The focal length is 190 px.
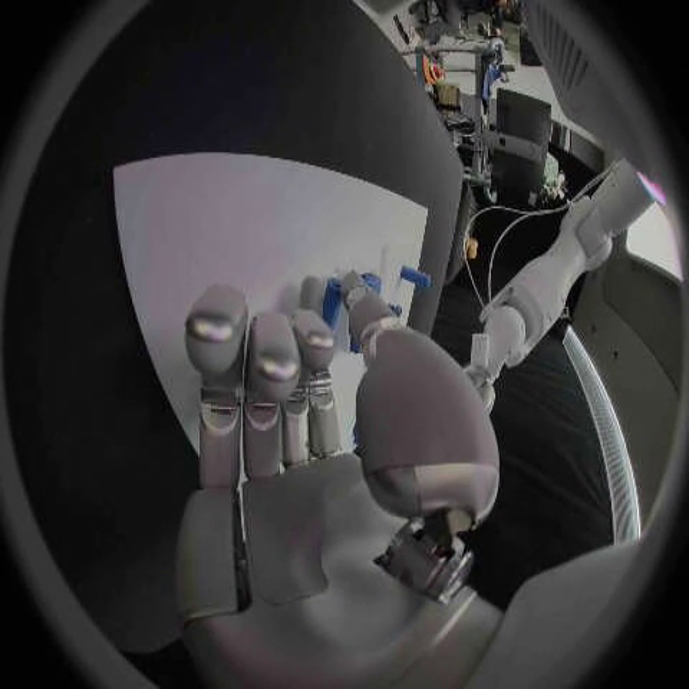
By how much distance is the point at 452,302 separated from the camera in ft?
6.686

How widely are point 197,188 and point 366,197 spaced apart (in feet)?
0.469

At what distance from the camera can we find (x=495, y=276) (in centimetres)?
204.3

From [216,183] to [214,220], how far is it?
0.052 feet

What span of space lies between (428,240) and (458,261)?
1.312 m

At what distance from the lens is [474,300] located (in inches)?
84.41

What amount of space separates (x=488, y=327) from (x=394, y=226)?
23.8 centimetres

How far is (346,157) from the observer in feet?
0.430

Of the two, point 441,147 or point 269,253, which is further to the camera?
point 441,147

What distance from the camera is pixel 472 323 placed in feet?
5.727

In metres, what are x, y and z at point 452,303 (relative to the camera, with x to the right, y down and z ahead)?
(1.324, -0.373, 2.005)

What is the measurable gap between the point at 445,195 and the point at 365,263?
1.152 feet

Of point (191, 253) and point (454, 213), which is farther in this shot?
point (454, 213)

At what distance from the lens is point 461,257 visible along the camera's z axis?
133.8cm

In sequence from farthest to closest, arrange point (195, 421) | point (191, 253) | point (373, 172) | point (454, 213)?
point (454, 213), point (373, 172), point (195, 421), point (191, 253)

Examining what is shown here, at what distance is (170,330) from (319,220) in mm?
115

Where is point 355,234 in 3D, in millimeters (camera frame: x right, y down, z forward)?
(15, -80, 167)

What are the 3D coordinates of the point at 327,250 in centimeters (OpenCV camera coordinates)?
(-0.9, -6.0, 14.9)

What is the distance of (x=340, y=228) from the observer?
0.152m

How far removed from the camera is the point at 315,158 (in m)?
0.112

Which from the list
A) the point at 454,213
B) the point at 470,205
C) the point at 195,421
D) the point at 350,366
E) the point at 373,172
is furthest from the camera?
the point at 470,205

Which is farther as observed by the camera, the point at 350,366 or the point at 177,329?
the point at 350,366

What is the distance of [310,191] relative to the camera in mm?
118
